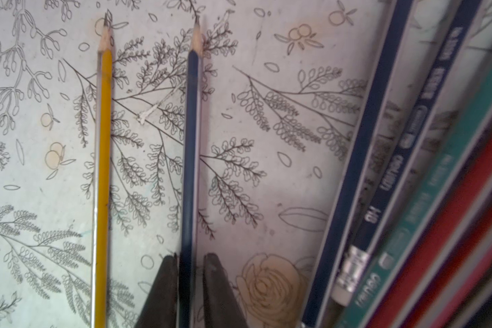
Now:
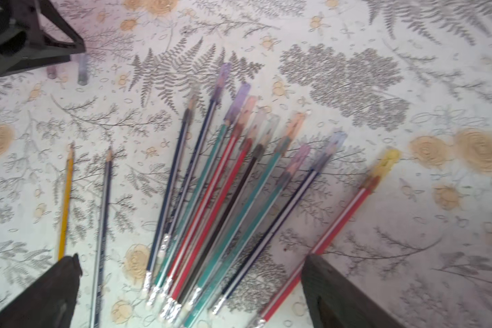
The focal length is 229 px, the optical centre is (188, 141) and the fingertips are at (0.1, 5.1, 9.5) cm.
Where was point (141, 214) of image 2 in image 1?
[276, 189]
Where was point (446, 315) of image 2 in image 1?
out of view
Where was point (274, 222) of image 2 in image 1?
out of view
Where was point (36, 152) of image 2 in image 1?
[36, 37]
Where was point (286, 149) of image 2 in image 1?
out of view
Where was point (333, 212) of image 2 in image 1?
out of view
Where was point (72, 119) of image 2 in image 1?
out of view
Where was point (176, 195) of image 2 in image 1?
[380, 154]
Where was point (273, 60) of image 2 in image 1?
out of view
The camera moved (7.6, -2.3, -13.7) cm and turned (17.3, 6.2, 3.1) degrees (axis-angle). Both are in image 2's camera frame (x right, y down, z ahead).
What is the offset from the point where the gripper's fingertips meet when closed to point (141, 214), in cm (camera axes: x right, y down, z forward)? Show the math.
In image 1: (276, 189)
Lens distortion: small
With the camera's turn undone = (276, 189) rotated by (-17.3, -6.2, -3.1) degrees = (261, 260)
Disparity in x = 261 − 141 = 120 px
Pixels from centre = 261 − 188 = 73 px
Depth = (focal length × move right − pixels from centre × move ahead) / disparity = (229 × 7.6 − 73 × (-13.7)) / 120 = (1740.4 − (-1000.1)) / 120 = 2740.5 / 120 = 22.8 cm
Right of the camera ≈ -4.8 cm
Down from the camera ≈ 6.8 cm
From the fingertips = (right, down, depth) − fingertips = (-4.8, 6.8, 22.8) − (0.1, 5.1, 9.5) = (-4.9, 1.7, 13.3) cm
Between the fingers? no
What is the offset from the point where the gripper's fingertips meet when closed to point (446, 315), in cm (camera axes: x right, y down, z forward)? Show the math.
In image 1: out of view, so can't triangulate
Depth ≈ 17.5 cm
Right of the camera ≈ 19.8 cm
Down from the camera ≈ 12.5 cm
From the fingertips = (right, down, depth) − fingertips = (19.8, 12.5, 17.5) − (0.1, 5.1, 9.5) = (19.7, 7.4, 8.0) cm
Between the fingers? no
